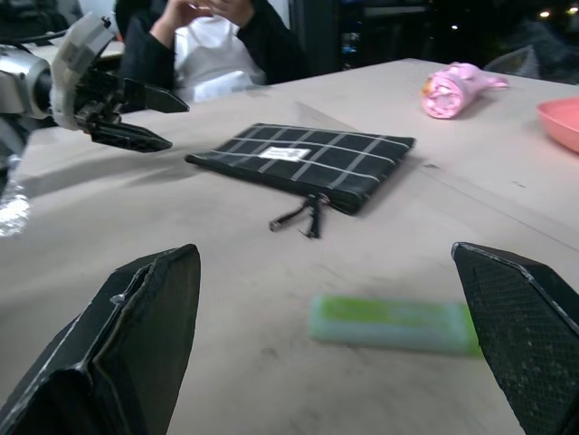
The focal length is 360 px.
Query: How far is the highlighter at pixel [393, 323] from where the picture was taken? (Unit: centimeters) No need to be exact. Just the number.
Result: 19
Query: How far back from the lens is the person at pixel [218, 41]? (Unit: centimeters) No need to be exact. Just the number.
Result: 94
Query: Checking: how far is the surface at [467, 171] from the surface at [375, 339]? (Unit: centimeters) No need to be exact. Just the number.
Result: 23
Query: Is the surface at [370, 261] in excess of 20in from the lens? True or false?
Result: False.
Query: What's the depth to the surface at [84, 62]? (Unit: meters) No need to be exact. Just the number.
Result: 0.33
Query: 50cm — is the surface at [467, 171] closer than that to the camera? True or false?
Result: True.
